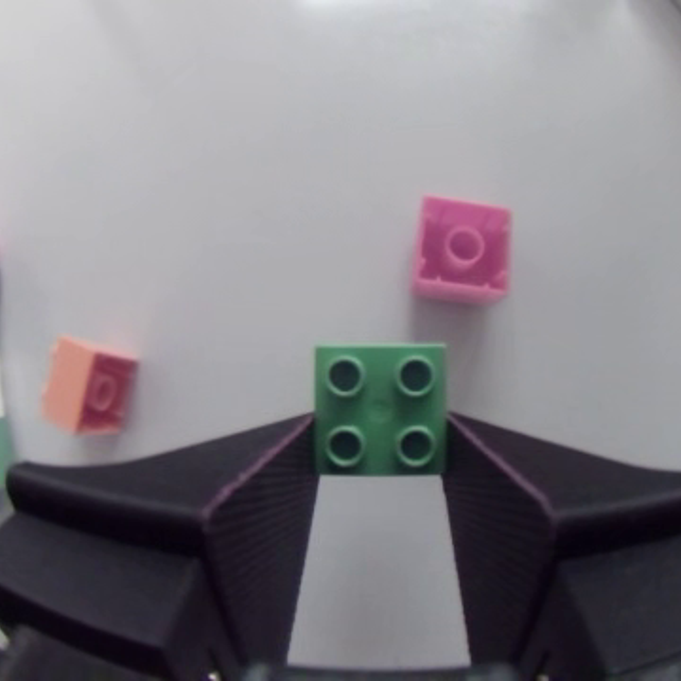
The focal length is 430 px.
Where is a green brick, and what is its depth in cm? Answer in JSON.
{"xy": [381, 405], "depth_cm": 9.4}
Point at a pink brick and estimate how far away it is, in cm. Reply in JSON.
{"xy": [464, 248], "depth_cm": 14.4}
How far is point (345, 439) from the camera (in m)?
0.09
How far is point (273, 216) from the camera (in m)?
0.16
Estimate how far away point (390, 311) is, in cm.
15.6
